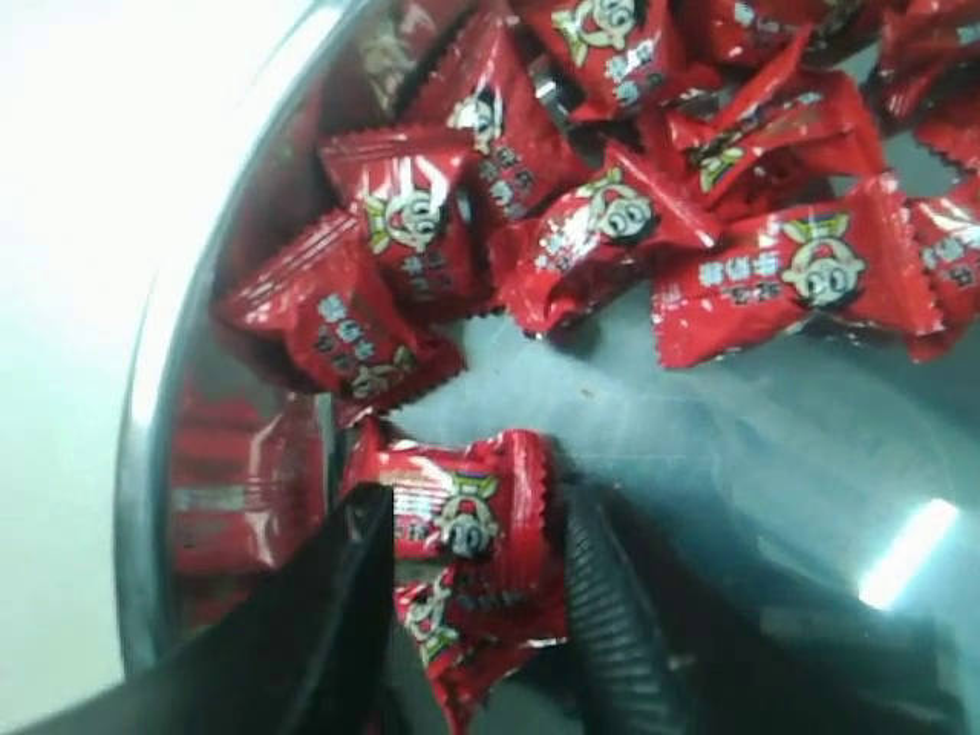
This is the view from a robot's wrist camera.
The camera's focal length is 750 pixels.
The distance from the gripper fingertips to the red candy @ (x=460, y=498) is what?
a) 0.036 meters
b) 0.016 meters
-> b
